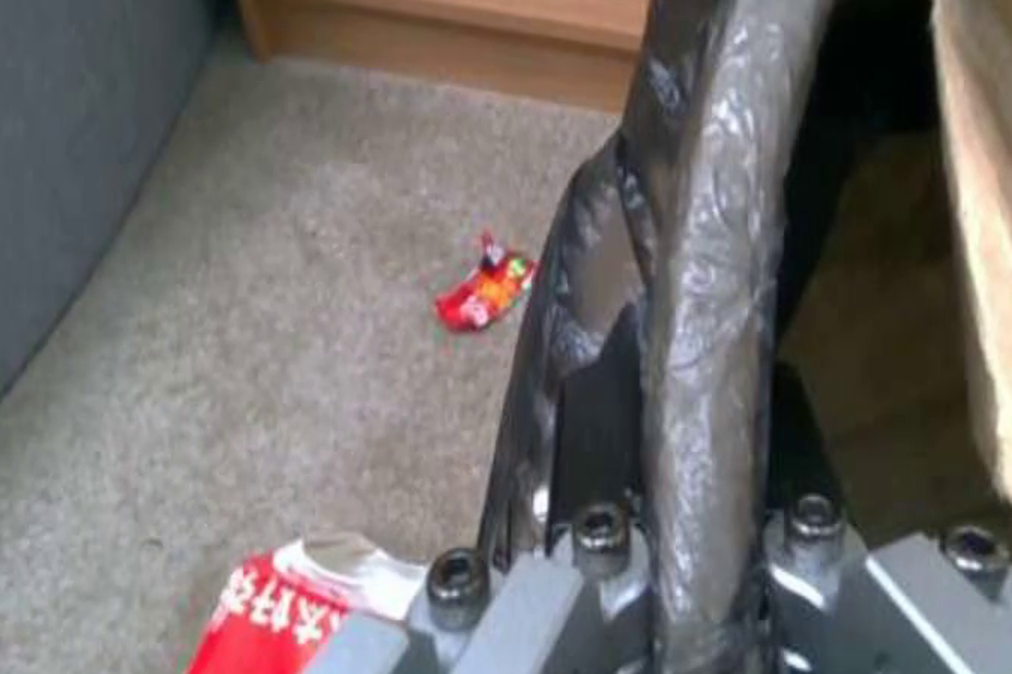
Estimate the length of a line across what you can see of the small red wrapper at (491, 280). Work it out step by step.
Real size ≈ 7.3 cm
Opposite edges: (456, 331), (512, 251)
Size in pixels = √((512 - 456)² + (331 - 251)²) = 98 px
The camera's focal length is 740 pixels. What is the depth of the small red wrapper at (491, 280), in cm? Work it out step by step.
Distance = focal length × real size / size in pixels = 740 × 7.3 / 98 = 55.1 cm
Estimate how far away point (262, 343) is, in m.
0.51
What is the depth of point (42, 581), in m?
0.40
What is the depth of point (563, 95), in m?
0.69
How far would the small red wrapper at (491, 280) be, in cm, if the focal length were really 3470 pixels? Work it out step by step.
Distance = focal length × real size / size in pixels = 3470 × 7.3 / 98 = 258.5 cm
